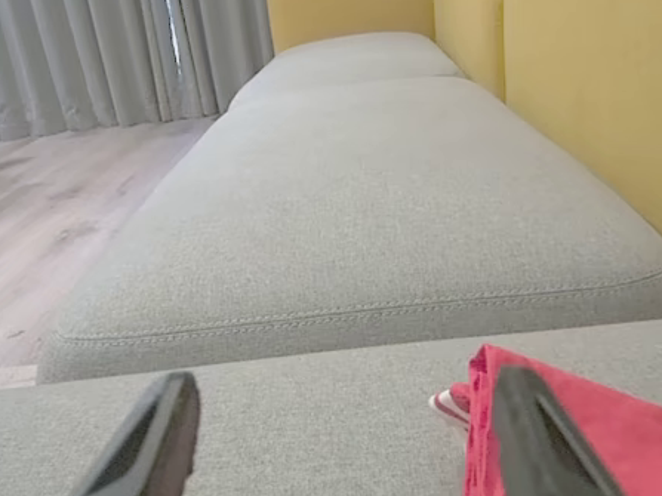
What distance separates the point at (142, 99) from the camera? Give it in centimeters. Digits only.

369.7

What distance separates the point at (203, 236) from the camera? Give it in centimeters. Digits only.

68.8

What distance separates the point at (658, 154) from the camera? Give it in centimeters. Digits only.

71.0

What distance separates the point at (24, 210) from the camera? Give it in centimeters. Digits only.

236.2

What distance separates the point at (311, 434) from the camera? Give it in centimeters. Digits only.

32.5

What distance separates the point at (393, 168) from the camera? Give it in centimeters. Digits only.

80.4

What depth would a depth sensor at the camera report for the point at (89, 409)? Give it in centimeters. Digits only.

38.3

